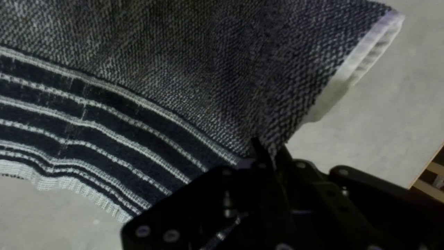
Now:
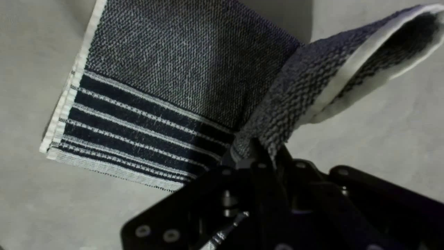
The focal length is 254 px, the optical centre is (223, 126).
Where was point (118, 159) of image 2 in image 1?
out of view
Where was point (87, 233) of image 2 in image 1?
out of view
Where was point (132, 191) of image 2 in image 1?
out of view
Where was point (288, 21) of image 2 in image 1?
out of view
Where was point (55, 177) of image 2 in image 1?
out of view
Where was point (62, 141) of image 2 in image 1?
out of view
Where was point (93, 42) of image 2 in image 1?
out of view
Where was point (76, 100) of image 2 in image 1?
out of view
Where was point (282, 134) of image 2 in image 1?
on the gripper
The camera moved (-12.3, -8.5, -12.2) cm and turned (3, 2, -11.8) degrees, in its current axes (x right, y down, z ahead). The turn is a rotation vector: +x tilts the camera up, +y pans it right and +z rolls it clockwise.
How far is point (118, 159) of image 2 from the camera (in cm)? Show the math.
Match in image 1: out of view, so can't triangulate
Depth ≈ 30.5 cm
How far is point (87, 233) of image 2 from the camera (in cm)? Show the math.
Match in image 1: out of view, so can't triangulate
Depth ≈ 35.1 cm
